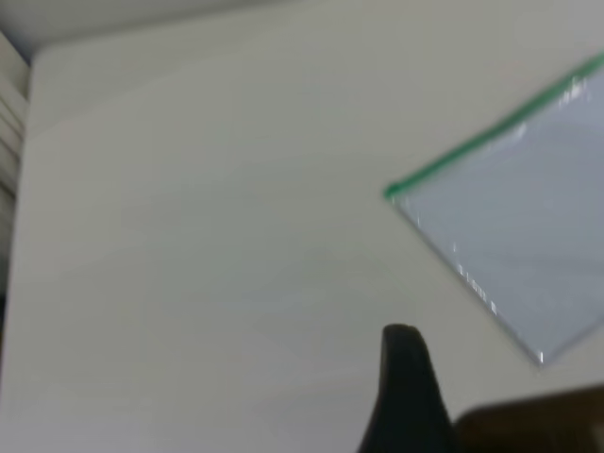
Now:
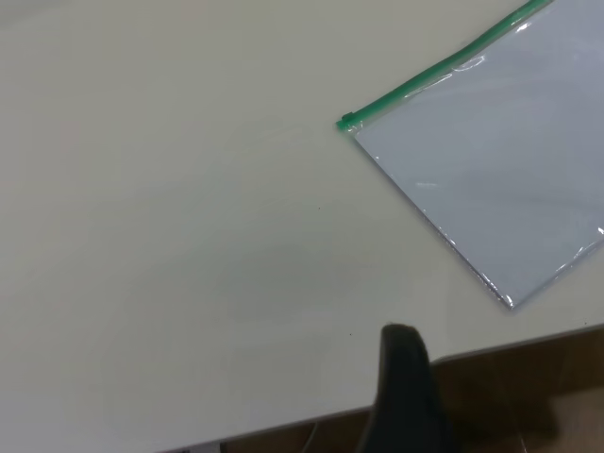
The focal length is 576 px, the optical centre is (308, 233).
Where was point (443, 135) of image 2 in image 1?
[480, 202]
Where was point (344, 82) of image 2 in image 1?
[391, 153]
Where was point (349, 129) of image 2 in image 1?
[393, 199]
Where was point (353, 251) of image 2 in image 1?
[398, 310]
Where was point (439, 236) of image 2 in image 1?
[476, 297]
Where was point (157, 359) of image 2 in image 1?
[229, 403]
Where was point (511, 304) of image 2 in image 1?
[542, 361]
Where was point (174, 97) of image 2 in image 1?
[241, 167]
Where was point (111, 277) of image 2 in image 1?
[190, 330]
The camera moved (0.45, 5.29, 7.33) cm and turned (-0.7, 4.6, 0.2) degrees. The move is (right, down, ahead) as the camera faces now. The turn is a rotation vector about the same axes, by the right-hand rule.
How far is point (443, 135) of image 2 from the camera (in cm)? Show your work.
In image 1: (480, 202)
Lens distortion: small
With the camera's turn undone = (480, 202) rotated by (0.7, -4.6, -0.2) degrees = (431, 195)
Parallax in y = 195 - 135 = 60 px
Pixels from centre = 195 - 233 = -38 px
Depth = (focal length × move down - pixels from centre × move ahead) / parallax = (576 × 5.29 - (-38) × 7.33) / 60 = (3047.04 - (-278.54)) / 60 = 3325.58 / 60 = 55.4 cm
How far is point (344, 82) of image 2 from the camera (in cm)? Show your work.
In image 1: (391, 153)
Lens distortion: small
With the camera's turn undone = (391, 153) rotated by (0.7, -4.6, -0.2) degrees = (344, 146)
Parallax in y = 146 - 82 = 64 px
Pixels from centre = 146 - 233 = -87 px
Depth = (focal length × move down - pixels from centre × move ahead) / parallax = (576 × 5.29 - (-87) × 7.33) / 64 = (3047.04 - (-637.71)) / 64 = 3684.75 / 64 = 57.6 cm
